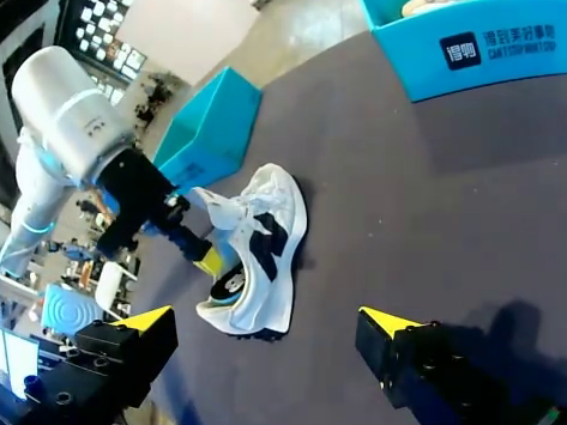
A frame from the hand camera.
From this vantage point, how far off is the shoe at [261, 242]?
Approx. 34 centimeters
How big is the depth gap between the spot at pixel [245, 55] and the spot at pixel [187, 167]?
Approx. 354 centimeters
What depth would a depth sensor at the camera report for the spot at pixel [296, 396]?
Approx. 27 centimeters
Which sits further from the lens, the spot at pixel [355, 222] or the spot at pixel [300, 37]?
The spot at pixel [300, 37]
